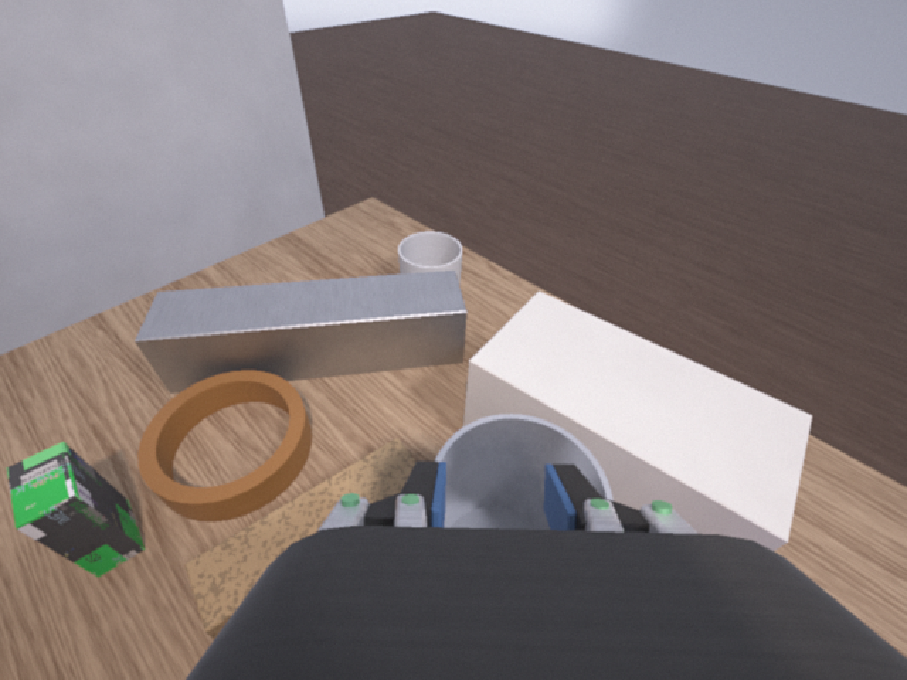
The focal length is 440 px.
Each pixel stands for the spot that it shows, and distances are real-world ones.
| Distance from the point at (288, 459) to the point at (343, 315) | 0.099 m |
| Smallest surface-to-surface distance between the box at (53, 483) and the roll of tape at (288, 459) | 0.015 m |
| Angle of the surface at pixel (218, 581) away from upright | 90° |
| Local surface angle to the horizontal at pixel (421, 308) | 2° |
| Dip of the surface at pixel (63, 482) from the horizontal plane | 1° |
